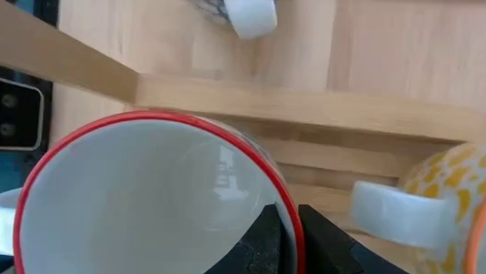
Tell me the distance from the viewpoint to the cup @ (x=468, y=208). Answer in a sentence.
That's 3 inches.
